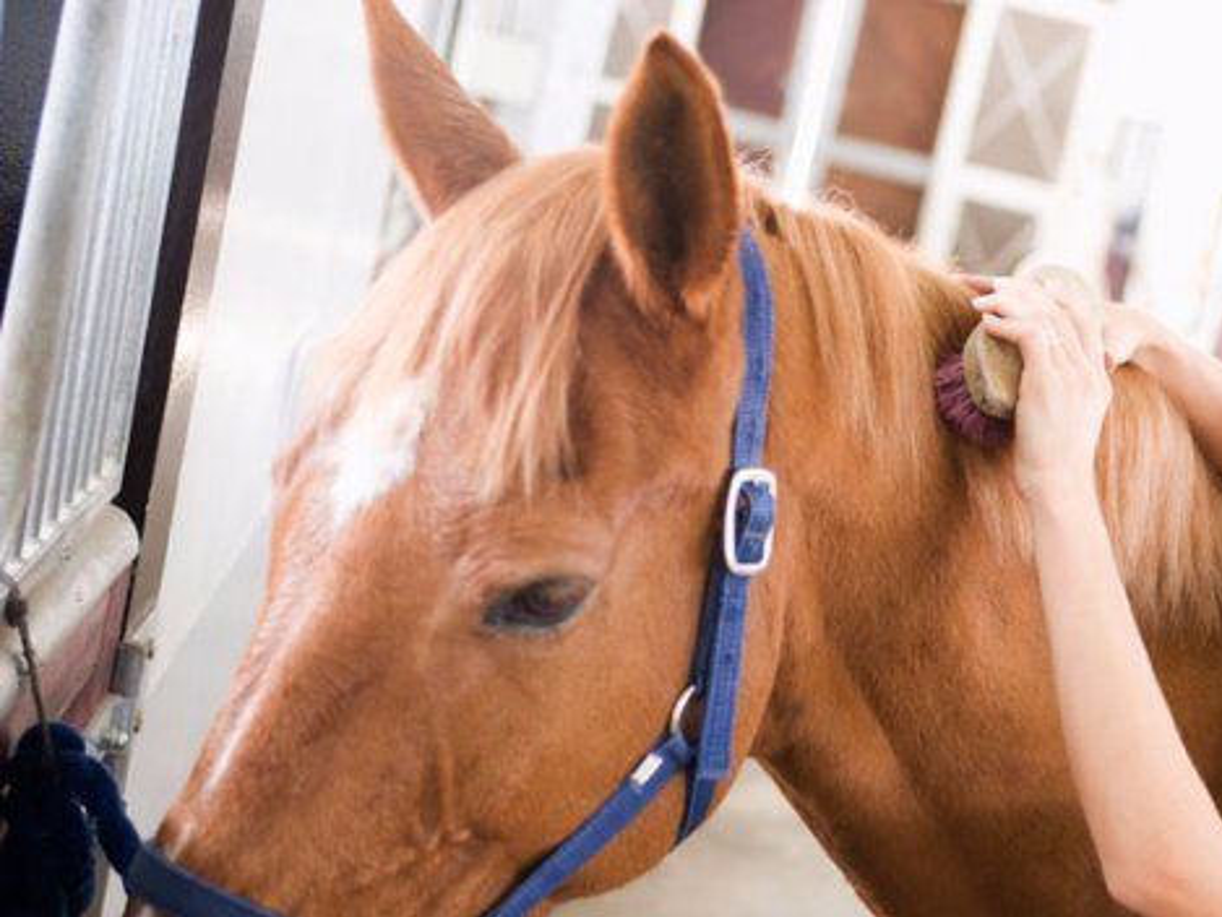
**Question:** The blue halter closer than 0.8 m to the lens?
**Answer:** no

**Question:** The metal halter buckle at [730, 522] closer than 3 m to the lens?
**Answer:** yes

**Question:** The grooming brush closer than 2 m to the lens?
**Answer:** yes

